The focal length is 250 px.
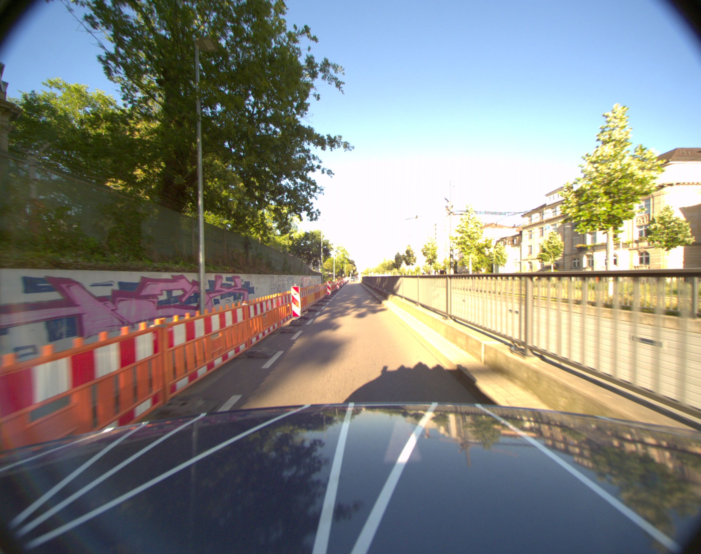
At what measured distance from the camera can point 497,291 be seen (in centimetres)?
348

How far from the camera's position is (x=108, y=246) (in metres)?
6.48

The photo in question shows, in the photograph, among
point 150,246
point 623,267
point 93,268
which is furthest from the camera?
point 623,267

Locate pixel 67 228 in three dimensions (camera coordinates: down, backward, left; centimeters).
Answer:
(-118, -573, 662)

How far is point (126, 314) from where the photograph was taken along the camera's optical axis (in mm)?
5309

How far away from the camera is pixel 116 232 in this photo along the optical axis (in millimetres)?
6843

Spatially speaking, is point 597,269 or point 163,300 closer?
point 163,300

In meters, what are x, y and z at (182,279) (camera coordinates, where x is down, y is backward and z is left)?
(-0.01, -7.03, 4.85)

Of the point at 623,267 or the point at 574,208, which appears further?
the point at 623,267

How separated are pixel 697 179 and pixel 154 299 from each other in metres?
58.6

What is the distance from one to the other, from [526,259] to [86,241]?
7312 cm

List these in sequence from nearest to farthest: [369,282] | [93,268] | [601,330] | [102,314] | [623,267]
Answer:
[102,314] < [93,268] < [601,330] < [369,282] < [623,267]

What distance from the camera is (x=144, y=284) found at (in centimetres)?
578

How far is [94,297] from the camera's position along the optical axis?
466 centimetres

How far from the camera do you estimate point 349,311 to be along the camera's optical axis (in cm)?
1187

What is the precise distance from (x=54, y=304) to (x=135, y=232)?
13.7 feet

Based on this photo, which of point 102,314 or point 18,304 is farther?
point 102,314

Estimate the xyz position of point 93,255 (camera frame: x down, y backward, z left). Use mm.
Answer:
(-612, -6204, 6517)

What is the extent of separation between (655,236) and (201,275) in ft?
95.8

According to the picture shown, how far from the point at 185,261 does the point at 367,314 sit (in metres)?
7.55

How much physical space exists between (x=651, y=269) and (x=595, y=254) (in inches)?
267

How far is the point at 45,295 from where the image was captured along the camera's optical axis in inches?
154

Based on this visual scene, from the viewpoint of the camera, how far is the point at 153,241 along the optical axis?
8.13 meters
